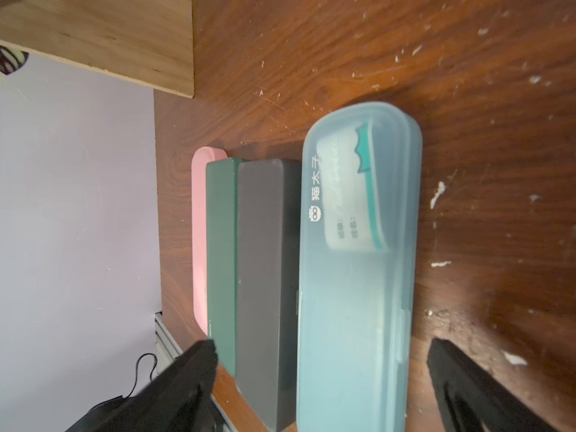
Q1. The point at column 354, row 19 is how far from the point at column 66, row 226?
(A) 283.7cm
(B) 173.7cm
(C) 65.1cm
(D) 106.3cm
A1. (C) 65.1cm

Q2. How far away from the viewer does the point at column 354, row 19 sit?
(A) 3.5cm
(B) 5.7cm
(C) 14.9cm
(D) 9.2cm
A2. (C) 14.9cm

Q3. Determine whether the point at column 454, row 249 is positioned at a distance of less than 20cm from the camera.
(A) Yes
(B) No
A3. (A) Yes

